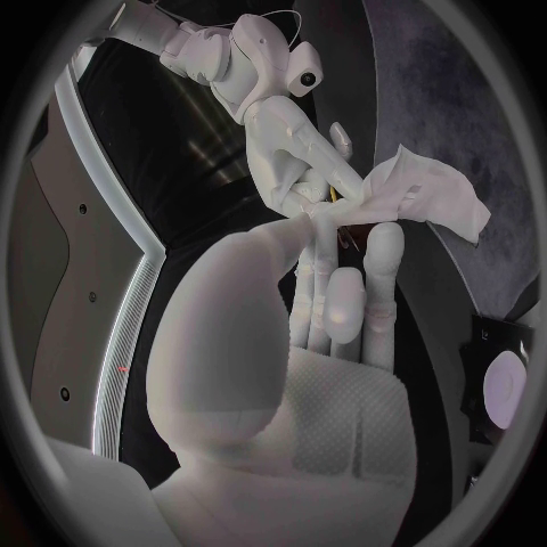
What's the spatial distance between pixel (410, 287) and pixel (403, 269), in cm? Roughly is fine. Tell me briefly. Answer: Approximately 3 centimeters.
Please tell me the depth of pixel (161, 271) as seen from the camera. In cm, please. Roughly is fine. Tell me briefly. Answer: Roughly 93 centimeters from the viewpoint.
What's nearer the camera in this picture, pixel (386, 129) or pixel (153, 274)? Answer in a sentence. Answer: Pixel (386, 129) is closest.
Need depth of pixel (403, 269) from the camera. In cm, please. Roughly is fine. Answer in a sentence. Answer: That's 25 centimeters.
does the camera sit more than 10 centimeters from pixel (410, 287)
Reply YES or NO. Answer: YES
How far is pixel (370, 165) from where the picture was taken, in cm? Roughly is fine. Tell me briefly. Answer: Close to 27 centimeters.
How far are pixel (370, 165) and pixel (161, 271) from each other, in cm? Roughly is fine. Answer in a sentence. Answer: The distance is about 123 centimeters.
